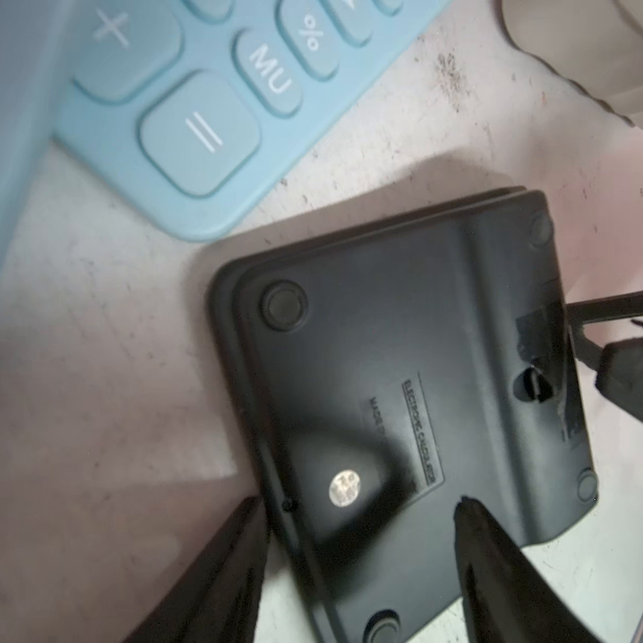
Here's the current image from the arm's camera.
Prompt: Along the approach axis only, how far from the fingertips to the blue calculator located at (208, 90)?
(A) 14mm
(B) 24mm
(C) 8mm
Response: (B) 24mm

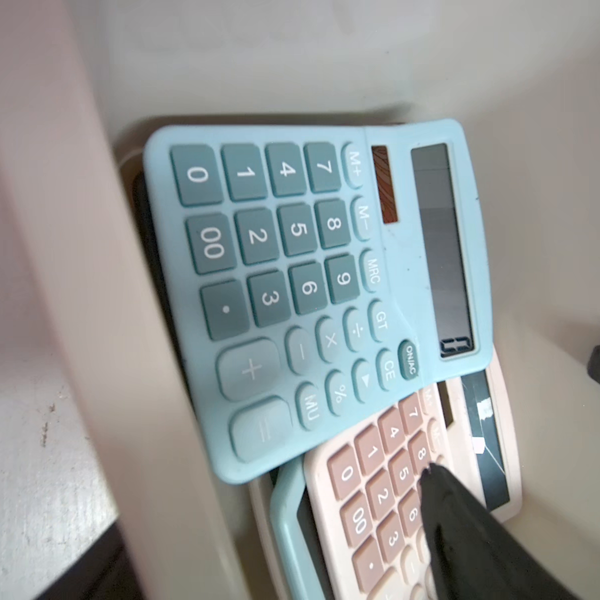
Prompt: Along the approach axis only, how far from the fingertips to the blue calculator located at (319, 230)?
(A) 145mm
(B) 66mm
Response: (B) 66mm

